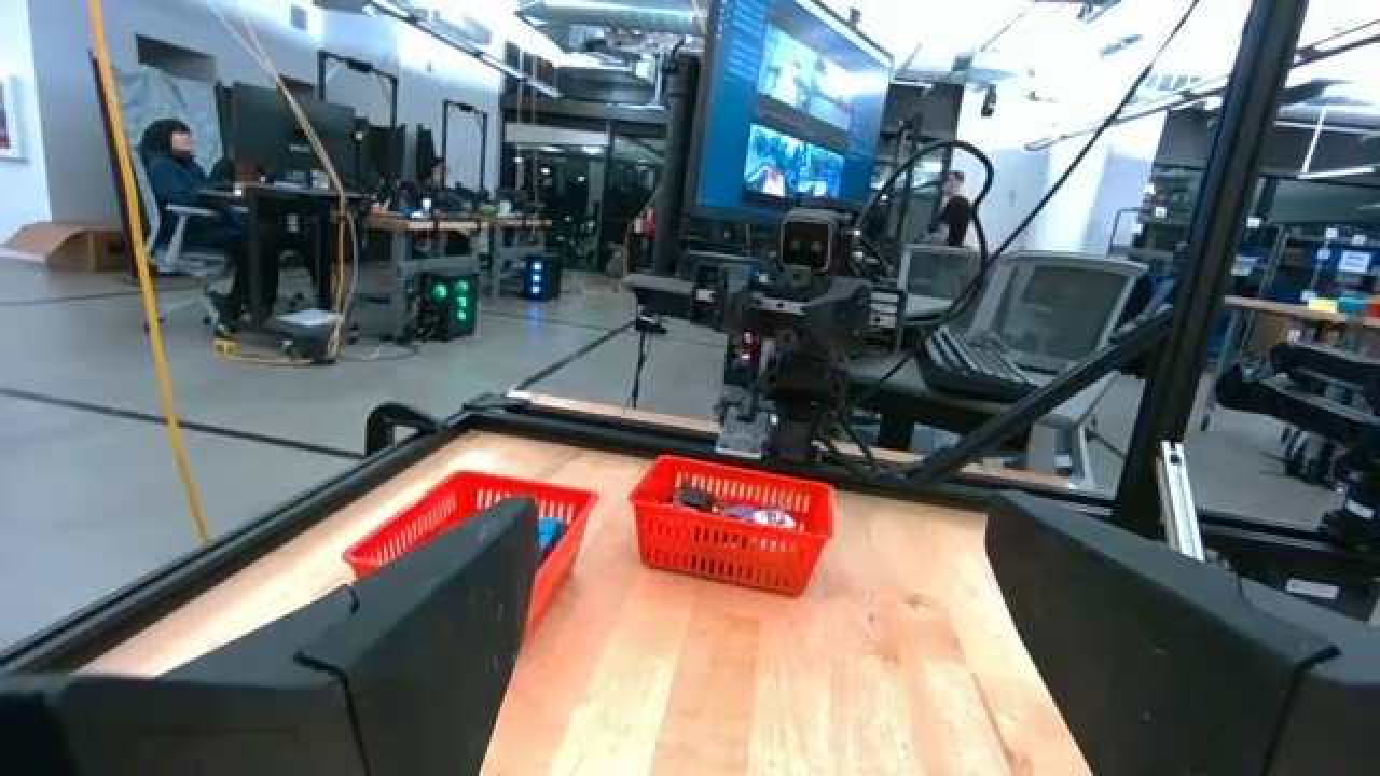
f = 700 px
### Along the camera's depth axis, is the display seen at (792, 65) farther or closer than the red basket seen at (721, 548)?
farther

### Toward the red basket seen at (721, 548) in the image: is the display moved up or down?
down

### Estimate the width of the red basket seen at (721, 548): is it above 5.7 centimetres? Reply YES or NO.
YES

